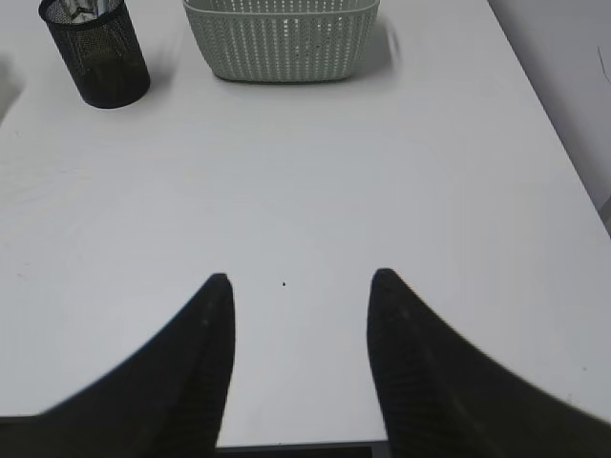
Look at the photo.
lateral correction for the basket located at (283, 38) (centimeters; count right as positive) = -1.2
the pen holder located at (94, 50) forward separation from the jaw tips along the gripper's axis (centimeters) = 39.5
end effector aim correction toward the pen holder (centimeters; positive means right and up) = -19.7, 2.6
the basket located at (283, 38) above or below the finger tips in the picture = above
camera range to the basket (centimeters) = 47.7
